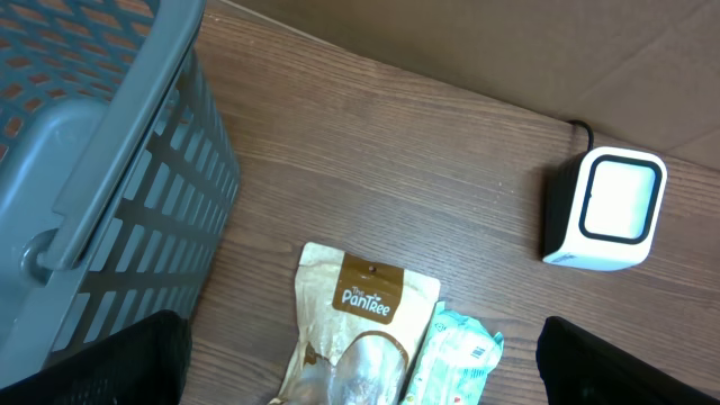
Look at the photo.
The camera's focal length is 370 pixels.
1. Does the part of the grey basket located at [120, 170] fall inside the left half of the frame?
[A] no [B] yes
[B] yes
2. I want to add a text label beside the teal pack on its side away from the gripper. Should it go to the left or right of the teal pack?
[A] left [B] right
[B] right
